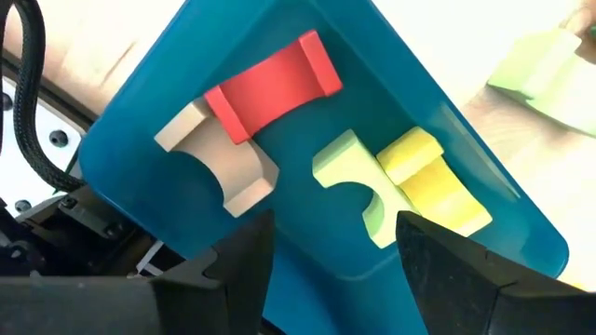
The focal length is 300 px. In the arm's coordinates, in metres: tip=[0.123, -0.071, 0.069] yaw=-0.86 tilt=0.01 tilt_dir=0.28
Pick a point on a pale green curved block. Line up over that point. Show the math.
Pale green curved block: at (345, 163)
Going straight down, the gripper lands at: (320, 174)
Error right in the image: about 0.012 m
Error up in the image: about 0.007 m
Image right, in the arm's axes = (cos(yaw), sin(yaw)) = (cos(-0.86), sin(-0.86)) = (0.652, -0.758)
Image up, in the arm's axes = (-sin(yaw), cos(yaw)) = (0.758, 0.652)
Move = error right * image right + error up * image up = 0.012 * (0.652, -0.758) + 0.007 * (0.758, 0.652) = (0.013, -0.005) m
Goal = tip + move = (0.123, -0.071) + (0.013, -0.005) = (0.136, -0.076) m
Length of the move = sqrt(0.013^2 + (-0.005)^2) = 0.014 m
Lined up already (within 0.02 m)? 0.014 < 0.02, so yes
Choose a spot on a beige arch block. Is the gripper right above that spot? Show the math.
Beige arch block: at (193, 134)
Going straight down, the gripper lands at: (320, 174)
Error right in the image: about -0.066 m
Error up in the image: about 0.020 m
Image right, in the arm's axes = (cos(yaw), sin(yaw)) = (cos(-0.86), sin(-0.86)) = (0.652, -0.758)
Image up, in the arm's axes = (-sin(yaw), cos(yaw)) = (0.758, 0.652)
Move = error right * image right + error up * image up = -0.066 * (0.652, -0.758) + 0.020 * (0.758, 0.652) = (-0.028, 0.063) m
Goal = tip + move = (0.123, -0.071) + (-0.028, 0.063) = (0.095, -0.008) m
Length of the move = sqrt((-0.028)^2 + 0.063^2) = 0.069 m
Lined up (within 0.02 m)? 0.069 >= 0.02, so no
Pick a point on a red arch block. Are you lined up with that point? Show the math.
Red arch block: at (294, 78)
Going straight down, the gripper lands at: (320, 174)
Error right in the image: about -0.013 m
Error up in the image: about 0.048 m
Image right, in the arm's axes = (cos(yaw), sin(yaw)) = (cos(-0.86), sin(-0.86)) = (0.652, -0.758)
Image up, in the arm's axes = (-sin(yaw), cos(yaw)) = (0.758, 0.652)
Move = error right * image right + error up * image up = -0.013 * (0.652, -0.758) + 0.048 * (0.758, 0.652) = (0.028, 0.041) m
Goal = tip + move = (0.123, -0.071) + (0.028, 0.041) = (0.151, -0.030) m
Length of the move = sqrt(0.028^2 + 0.041^2) = 0.050 m
Lined up (within 0.02 m)? 0.050 >= 0.02, so no
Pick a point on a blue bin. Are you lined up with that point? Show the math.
Blue bin: at (340, 293)
Going straight down, the gripper lands at: (320, 174)
Error right in the image: about 0.017 m
Error up in the image: about -0.095 m
Image right, in the arm's axes = (cos(yaw), sin(yaw)) = (cos(-0.86), sin(-0.86)) = (0.652, -0.758)
Image up, in the arm's axes = (-sin(yaw), cos(yaw)) = (0.758, 0.652)
Move = error right * image right + error up * image up = 0.017 * (0.652, -0.758) + (-0.095) * (0.758, 0.652) = (-0.061, -0.075) m
Goal = tip + move = (0.123, -0.071) + (-0.061, -0.075) = (0.062, -0.146) m
Length of the move = sqrt((-0.061)^2 + (-0.075)^2) = 0.097 m
Lined up (within 0.02 m)? 0.097 >= 0.02, so no
